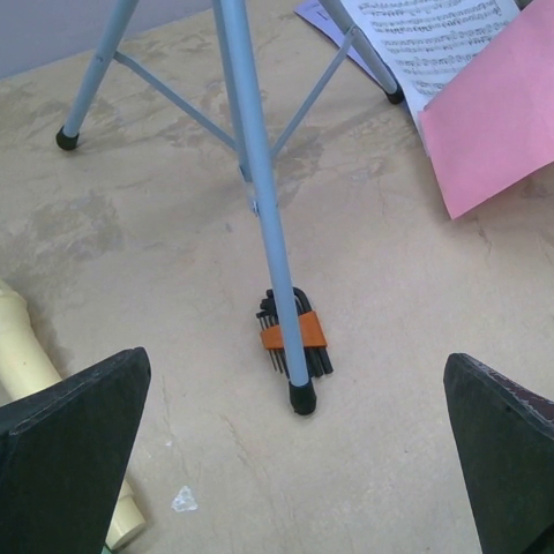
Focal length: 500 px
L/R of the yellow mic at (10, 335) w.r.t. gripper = Left
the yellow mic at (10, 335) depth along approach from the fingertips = 13.2 centimeters
